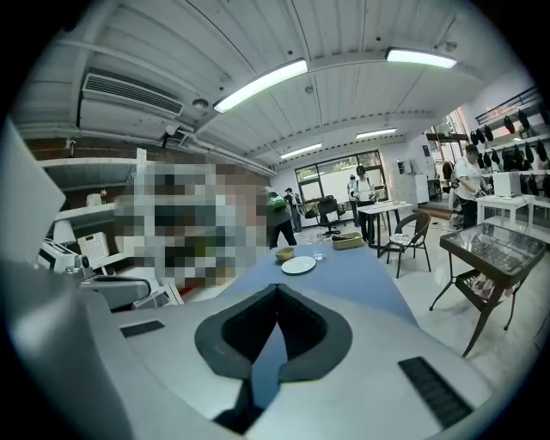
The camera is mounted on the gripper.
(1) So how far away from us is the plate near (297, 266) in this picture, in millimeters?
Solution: 565 millimeters
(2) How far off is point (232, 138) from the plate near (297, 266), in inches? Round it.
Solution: 127 inches
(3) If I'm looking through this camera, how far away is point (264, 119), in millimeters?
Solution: 2250 millimeters
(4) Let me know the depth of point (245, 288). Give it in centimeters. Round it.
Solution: 49 centimeters
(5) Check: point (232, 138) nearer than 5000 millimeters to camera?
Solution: yep
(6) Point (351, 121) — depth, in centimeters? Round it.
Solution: 253 centimeters
